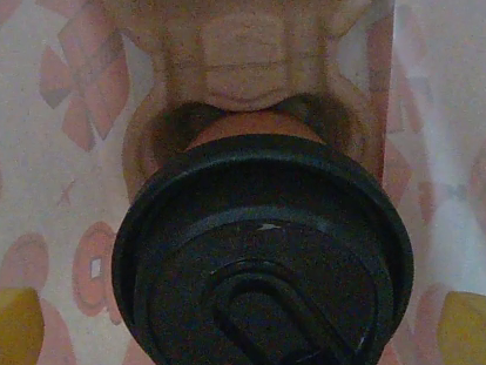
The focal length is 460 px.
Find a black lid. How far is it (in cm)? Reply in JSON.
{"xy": [263, 256], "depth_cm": 11.7}
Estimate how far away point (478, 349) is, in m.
0.081
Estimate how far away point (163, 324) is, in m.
0.127
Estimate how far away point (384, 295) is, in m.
0.121
